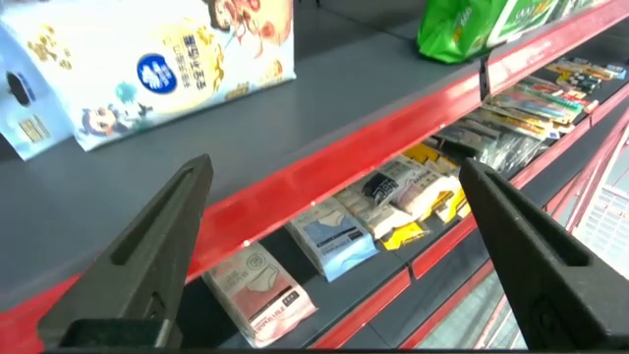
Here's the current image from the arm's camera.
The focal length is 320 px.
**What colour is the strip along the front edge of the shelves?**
The strip along the front edge of the shelves is red.

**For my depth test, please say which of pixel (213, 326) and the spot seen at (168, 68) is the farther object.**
pixel (213, 326)

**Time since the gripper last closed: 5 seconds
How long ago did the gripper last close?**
5 seconds ago

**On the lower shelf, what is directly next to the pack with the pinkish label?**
A pack with a blue label

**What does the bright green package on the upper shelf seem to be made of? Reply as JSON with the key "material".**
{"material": "plastic"}

